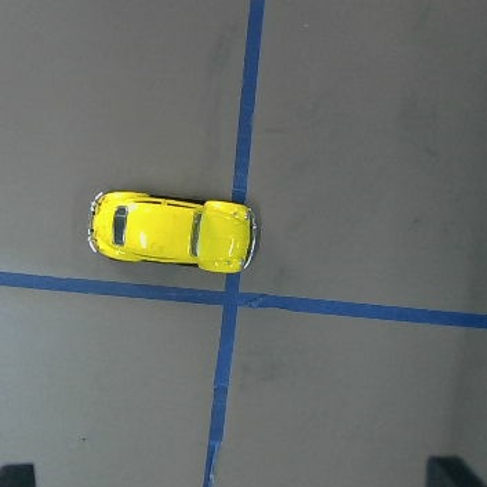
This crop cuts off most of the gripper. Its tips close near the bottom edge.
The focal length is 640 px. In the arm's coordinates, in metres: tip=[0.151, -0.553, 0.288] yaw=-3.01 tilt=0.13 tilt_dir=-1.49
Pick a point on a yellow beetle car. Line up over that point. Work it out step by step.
Yellow beetle car: at (131, 225)
Where the gripper would land: (195, 330)
Gap right in the picture ≈ -0.041 m
Gap up in the picture ≈ 0.073 m
Picture right, in the arm's axes = (cos(yaw), sin(yaw)) = (cos(-3.01), sin(-3.01)) = (-0.991, -0.131)
Picture up, in the arm's axes = (-sin(yaw), cos(yaw)) = (0.131, -0.991)
Move = gap right · picture right + gap up · picture up = -0.041 · (-0.991, -0.131) + 0.073 · (0.131, -0.991) = (0.050, -0.067) m
New position = tip + move = (0.151, -0.553) + (0.050, -0.067) = (0.201, -0.620) m
Distance to move = √(0.050² + (-0.067)²) = 0.084 m
Lined up before the move (within 0.02 m)? 0.084 ≥ 0.02, so no
